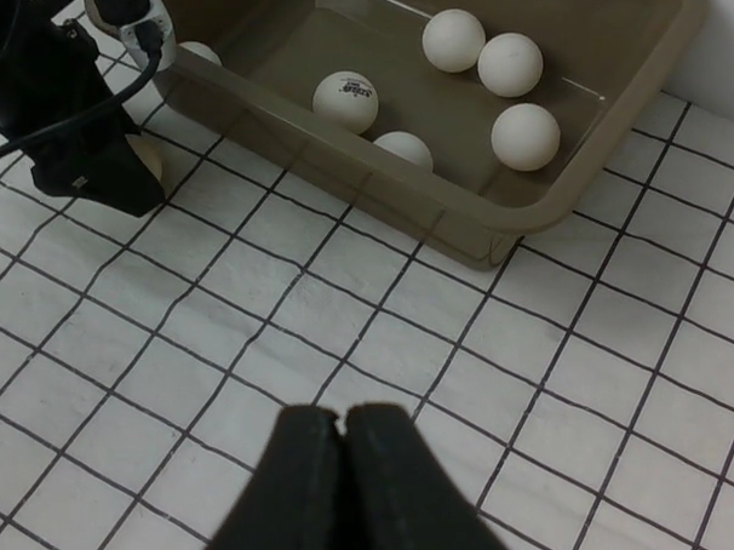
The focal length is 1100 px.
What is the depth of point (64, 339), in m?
0.599
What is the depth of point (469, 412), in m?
0.570
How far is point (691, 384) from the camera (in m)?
0.580
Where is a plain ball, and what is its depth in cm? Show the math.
Position in the image: (527, 132)
Edges: (492, 138), (560, 138)
Apparent size = 560 - 492 = 68 px
Physical size ≈ 3.9 cm
Depth = focal length * physical size / apparent size = 1100 * 3.9 / 68 = 63.1 cm
